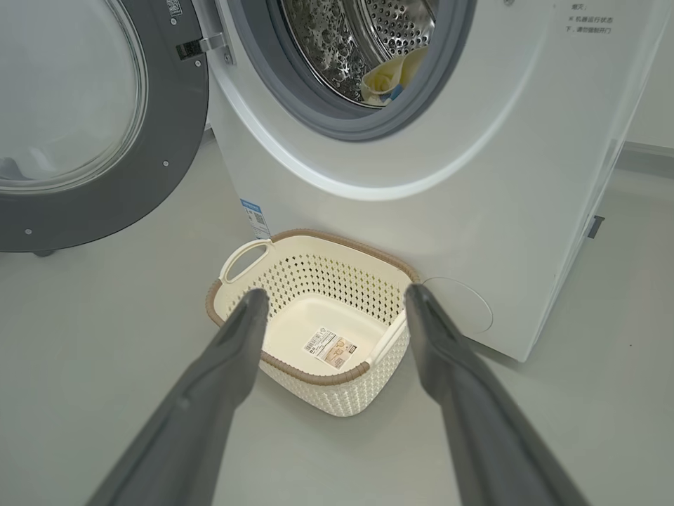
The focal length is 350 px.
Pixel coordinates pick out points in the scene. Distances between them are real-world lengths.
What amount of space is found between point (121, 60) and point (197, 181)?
782 mm

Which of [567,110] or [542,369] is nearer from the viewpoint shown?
[567,110]

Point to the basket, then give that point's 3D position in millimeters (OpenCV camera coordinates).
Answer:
[310,308], at (-48, 103, 645)

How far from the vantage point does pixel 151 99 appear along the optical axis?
45.1 centimetres

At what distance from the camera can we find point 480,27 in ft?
0.918

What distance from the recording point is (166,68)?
0.446 metres

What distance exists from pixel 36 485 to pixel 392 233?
24.70 inches

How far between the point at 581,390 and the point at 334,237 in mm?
412

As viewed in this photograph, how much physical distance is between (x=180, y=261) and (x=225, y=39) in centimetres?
52.8

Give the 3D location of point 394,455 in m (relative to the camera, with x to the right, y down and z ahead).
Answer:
(0.074, 0.256, 0.438)

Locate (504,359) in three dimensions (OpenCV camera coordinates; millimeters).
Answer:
(248, 157, 508)

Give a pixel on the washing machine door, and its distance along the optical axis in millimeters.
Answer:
[30,120], 376 millimeters

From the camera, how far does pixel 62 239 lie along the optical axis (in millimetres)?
479

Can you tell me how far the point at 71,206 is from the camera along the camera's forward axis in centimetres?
46.1

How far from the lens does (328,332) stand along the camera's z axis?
0.595 metres

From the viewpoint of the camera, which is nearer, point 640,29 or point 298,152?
point 640,29

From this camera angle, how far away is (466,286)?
1.478ft

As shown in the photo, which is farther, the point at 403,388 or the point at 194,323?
the point at 194,323

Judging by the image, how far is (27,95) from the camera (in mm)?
364
